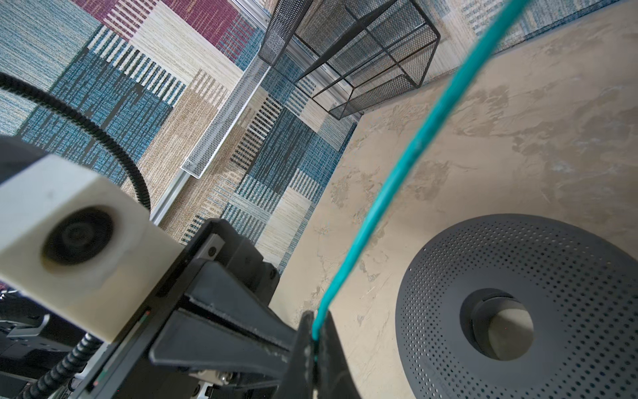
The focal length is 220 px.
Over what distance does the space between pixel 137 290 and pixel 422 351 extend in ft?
0.833

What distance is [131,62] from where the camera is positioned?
1.936 ft

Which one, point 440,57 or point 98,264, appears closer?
point 98,264

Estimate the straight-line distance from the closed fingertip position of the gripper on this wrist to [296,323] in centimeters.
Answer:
50.0

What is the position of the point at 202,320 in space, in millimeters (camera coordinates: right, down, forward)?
(-54, 55, 106)

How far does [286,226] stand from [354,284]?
1.331 ft

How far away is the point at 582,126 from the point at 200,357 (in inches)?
17.09

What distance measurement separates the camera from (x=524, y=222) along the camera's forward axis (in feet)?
0.700

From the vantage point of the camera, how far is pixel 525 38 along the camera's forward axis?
0.416 m

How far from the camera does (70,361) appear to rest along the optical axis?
12.2cm

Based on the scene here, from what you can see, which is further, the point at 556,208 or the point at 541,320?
the point at 556,208

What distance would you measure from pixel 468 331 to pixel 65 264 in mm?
294

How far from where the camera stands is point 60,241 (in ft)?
0.220

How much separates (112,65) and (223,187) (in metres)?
0.392

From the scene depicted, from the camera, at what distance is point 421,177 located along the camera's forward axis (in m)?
0.439

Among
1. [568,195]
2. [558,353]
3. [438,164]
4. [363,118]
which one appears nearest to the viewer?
[558,353]

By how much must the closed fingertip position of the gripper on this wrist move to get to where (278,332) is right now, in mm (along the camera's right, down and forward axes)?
(-16, 7, 8)

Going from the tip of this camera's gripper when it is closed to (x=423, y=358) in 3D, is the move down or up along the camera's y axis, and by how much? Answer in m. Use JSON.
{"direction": "down", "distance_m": 0.102}

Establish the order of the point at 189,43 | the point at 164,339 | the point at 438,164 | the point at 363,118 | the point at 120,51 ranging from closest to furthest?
the point at 164,339
the point at 438,164
the point at 120,51
the point at 189,43
the point at 363,118

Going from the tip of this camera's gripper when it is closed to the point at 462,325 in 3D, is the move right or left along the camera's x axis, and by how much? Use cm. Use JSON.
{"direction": "right", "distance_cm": 14.5}

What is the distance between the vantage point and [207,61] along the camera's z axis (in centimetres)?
66.6

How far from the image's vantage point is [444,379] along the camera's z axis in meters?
0.205

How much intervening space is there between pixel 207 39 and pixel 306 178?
496 mm

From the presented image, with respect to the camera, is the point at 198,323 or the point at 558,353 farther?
the point at 558,353

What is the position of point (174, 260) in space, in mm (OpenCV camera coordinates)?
(-81, 34, 129)

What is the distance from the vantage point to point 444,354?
0.701 feet

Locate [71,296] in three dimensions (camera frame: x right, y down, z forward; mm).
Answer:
(-84, 32, 77)
